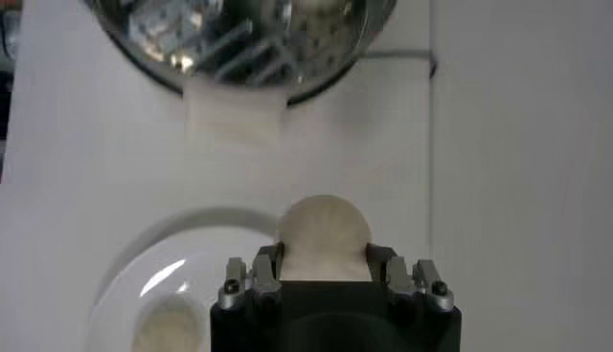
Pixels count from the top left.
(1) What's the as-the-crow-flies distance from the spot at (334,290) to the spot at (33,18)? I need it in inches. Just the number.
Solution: 20.2
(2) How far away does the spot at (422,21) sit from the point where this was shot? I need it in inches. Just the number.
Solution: 21.3
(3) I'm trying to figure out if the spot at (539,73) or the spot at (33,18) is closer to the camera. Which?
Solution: spot at (33,18)
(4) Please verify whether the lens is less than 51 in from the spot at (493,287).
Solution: yes
